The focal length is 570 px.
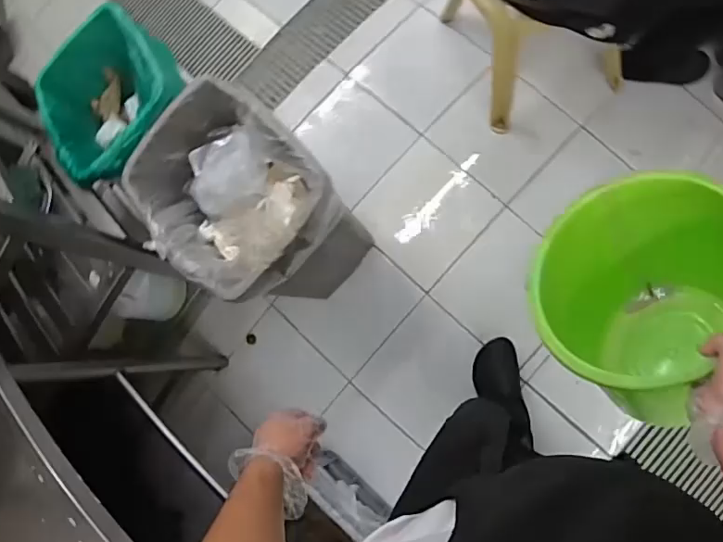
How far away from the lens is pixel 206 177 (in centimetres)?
113.6

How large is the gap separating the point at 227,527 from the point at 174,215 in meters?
0.742

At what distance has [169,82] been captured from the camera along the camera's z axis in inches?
44.59

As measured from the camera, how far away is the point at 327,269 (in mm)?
1487

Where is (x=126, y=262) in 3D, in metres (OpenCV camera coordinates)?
(-0.492, -0.027, 1.117)

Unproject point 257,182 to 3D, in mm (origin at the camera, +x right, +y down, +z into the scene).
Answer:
(-216, -180, 1152)

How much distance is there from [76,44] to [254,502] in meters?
1.202

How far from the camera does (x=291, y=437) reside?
0.650 m

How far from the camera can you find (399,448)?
137.0 cm

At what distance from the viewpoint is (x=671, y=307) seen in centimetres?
79.4

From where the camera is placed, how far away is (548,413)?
3.980ft

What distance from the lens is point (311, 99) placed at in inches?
62.96

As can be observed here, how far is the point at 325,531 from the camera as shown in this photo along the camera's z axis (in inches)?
47.08

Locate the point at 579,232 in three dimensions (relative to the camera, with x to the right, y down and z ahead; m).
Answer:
(0.287, -0.054, 0.722)
